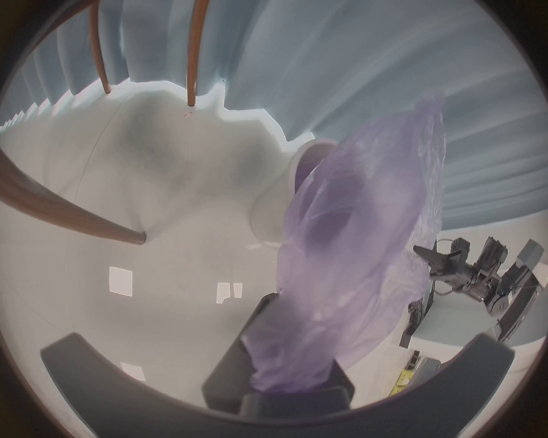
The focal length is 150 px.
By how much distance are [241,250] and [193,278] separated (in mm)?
141

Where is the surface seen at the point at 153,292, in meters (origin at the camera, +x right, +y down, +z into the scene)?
(-0.286, 0.173, 0.268)

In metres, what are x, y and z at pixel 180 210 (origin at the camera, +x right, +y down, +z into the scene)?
(-0.229, -0.023, 0.325)

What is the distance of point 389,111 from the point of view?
0.281 meters

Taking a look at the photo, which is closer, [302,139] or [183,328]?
[183,328]

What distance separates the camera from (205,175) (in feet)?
1.189

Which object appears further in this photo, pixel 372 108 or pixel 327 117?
pixel 327 117

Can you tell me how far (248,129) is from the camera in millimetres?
439

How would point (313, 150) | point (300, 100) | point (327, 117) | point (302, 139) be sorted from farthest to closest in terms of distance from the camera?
point (302, 139), point (327, 117), point (300, 100), point (313, 150)

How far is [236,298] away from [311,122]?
1.750 ft

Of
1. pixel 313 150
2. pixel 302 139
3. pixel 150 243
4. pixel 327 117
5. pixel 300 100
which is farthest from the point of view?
pixel 302 139

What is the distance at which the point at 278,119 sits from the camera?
0.438m

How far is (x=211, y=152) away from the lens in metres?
0.377

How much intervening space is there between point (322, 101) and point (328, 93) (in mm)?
25

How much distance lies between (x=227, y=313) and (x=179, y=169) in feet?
1.296

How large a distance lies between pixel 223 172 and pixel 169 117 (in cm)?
25.0

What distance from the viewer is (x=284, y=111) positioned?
1.316 feet

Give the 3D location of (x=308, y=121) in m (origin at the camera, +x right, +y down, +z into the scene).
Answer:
(0.099, -0.282, 0.371)

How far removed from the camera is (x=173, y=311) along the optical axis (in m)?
0.280

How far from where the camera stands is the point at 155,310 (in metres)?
0.261

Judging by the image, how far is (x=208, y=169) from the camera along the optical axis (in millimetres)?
368

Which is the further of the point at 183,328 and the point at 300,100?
the point at 300,100

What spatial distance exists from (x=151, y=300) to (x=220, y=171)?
0.379 metres
